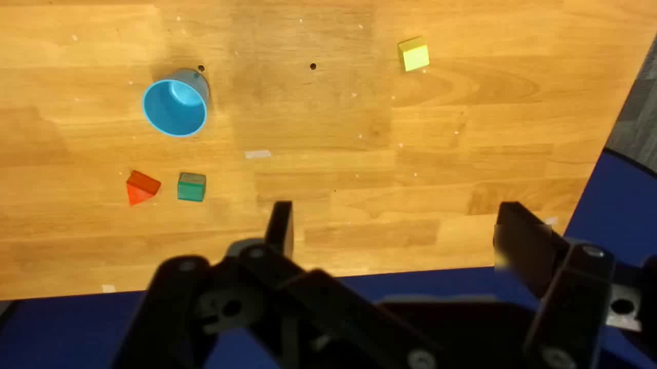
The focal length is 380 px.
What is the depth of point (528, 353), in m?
0.071
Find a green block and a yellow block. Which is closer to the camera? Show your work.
Green block: pixel (190, 181), depth ≈ 59.2 cm
Yellow block: pixel (413, 52), depth ≈ 51.8 cm
Comparison: 51.8 < 59.2
Answer: yellow block
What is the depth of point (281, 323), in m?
0.097
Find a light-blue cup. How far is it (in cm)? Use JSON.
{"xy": [174, 101], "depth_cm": 51.5}
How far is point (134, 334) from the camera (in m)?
0.081
